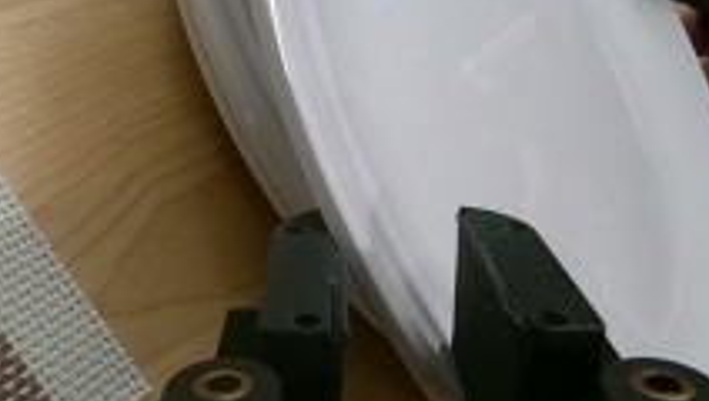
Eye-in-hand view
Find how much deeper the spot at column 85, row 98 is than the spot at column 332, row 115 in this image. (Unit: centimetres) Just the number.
3.2
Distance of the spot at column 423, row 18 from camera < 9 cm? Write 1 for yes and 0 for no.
0
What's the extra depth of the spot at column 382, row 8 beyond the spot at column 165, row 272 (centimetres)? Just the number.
4.2
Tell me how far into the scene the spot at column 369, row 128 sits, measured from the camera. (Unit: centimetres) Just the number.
14.5
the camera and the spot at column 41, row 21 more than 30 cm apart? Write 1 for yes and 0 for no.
0
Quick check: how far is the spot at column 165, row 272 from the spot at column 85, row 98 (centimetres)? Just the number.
3.6
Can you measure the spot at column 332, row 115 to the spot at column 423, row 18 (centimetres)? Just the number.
8.9
